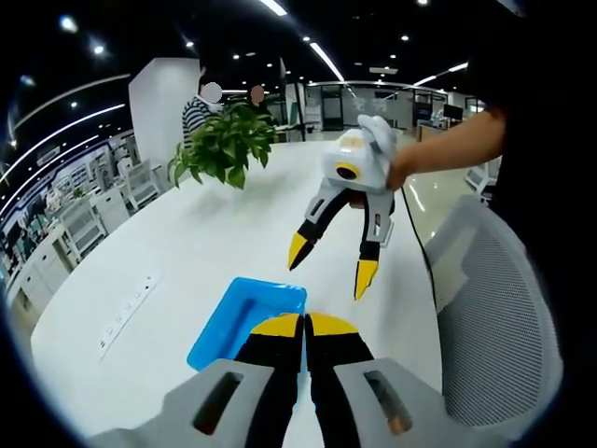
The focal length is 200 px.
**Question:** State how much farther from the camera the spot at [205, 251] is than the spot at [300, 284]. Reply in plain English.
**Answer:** Just about 4.1 inches.

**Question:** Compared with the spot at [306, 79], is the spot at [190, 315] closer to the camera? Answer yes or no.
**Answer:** yes

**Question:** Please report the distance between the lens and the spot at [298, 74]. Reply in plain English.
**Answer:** Somewhere near 173.4 inches.

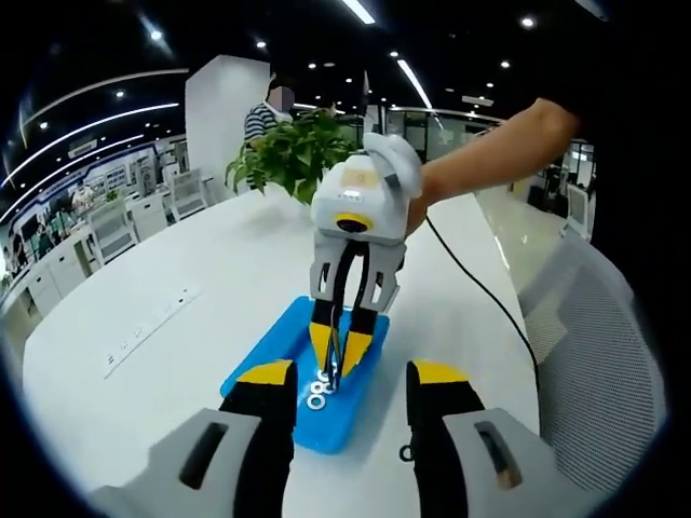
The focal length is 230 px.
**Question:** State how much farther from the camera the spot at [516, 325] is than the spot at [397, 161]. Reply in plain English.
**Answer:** Just about 5.5 inches.

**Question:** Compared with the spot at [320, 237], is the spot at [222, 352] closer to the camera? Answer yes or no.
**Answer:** no

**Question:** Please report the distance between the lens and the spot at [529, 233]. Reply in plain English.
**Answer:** Somewhere near 101.0 inches.

